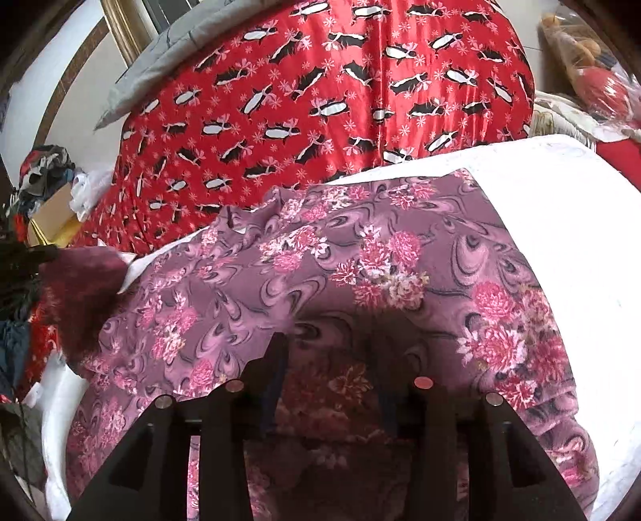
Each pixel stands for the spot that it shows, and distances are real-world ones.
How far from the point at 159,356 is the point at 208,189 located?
333mm

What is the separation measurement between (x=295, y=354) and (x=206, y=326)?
0.265 ft

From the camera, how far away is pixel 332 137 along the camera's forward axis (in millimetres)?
326

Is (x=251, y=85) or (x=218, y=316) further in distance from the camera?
(x=251, y=85)

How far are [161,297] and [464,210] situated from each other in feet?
0.928

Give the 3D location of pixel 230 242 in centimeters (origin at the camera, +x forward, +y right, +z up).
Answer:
(22.9, -9.3, 3.1)

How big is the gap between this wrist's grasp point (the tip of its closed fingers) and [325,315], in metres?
0.014

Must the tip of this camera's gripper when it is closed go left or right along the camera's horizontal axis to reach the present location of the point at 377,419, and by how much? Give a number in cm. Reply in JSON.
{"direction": "right", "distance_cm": 2.0}

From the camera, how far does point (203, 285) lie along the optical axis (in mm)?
196

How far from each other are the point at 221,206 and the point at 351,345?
1.306 ft

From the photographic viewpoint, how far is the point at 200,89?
0.265m

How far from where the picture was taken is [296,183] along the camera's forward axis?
0.384 metres

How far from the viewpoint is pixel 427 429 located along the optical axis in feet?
0.174

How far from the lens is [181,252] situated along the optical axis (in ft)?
0.877

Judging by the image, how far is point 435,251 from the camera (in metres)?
0.131

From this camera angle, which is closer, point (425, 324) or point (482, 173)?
point (425, 324)

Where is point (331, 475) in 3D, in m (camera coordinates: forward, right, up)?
(0.074, 0.003, -0.081)

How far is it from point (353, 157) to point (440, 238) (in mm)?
263

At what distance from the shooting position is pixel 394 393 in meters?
0.071

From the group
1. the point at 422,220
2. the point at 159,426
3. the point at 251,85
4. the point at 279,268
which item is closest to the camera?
the point at 159,426

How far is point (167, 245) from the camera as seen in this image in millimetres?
458

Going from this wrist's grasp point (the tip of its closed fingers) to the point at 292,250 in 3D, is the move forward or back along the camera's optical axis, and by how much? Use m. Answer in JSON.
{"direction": "forward", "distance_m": 0.057}

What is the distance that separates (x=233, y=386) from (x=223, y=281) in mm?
132

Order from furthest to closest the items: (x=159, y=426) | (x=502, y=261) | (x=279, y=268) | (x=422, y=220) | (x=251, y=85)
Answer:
1. (x=251, y=85)
2. (x=279, y=268)
3. (x=422, y=220)
4. (x=502, y=261)
5. (x=159, y=426)

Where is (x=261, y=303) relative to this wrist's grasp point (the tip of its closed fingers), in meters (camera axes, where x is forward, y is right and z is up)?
(0.030, -0.043, 0.016)

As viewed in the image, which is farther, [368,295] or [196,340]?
[196,340]

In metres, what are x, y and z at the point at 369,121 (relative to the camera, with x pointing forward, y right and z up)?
(0.302, 0.065, 0.220)
